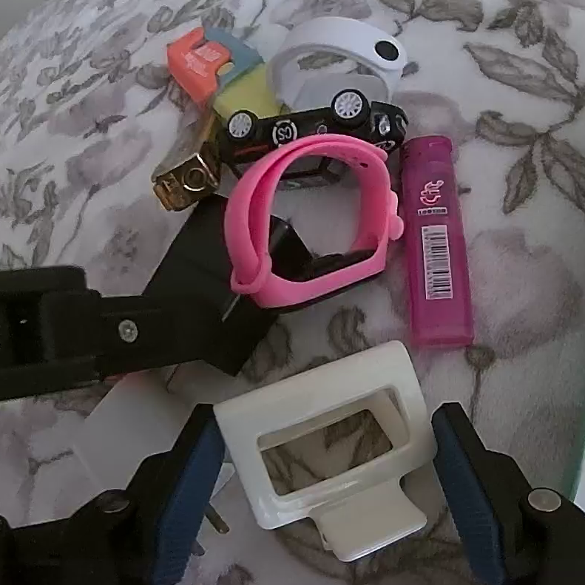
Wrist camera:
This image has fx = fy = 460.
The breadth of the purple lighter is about 1.9 cm.
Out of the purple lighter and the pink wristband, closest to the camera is the pink wristband.
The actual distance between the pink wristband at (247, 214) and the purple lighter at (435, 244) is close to 6.0 cm.
